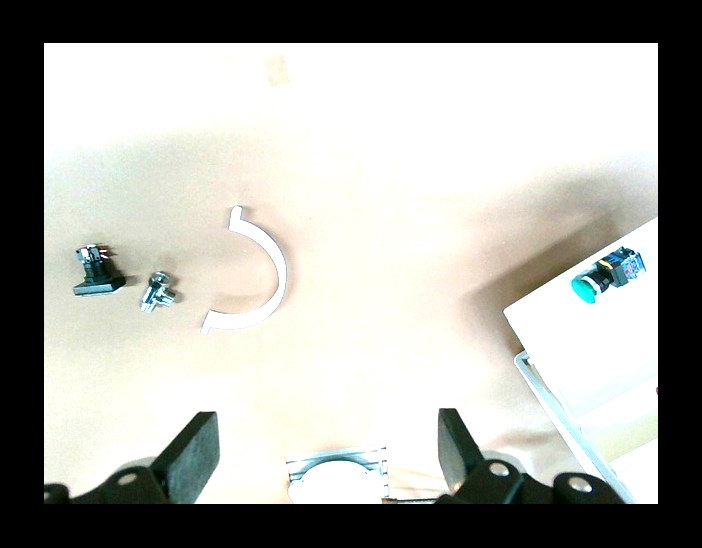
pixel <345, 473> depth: 27.6 inches
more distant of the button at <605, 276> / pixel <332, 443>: pixel <332, 443>
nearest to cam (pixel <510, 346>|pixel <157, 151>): pixel <157, 151>
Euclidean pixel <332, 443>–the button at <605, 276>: 20.5 inches
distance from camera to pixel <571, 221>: 20.7 inches
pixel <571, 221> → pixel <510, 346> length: 8.8 inches
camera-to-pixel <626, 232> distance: 21.4 inches
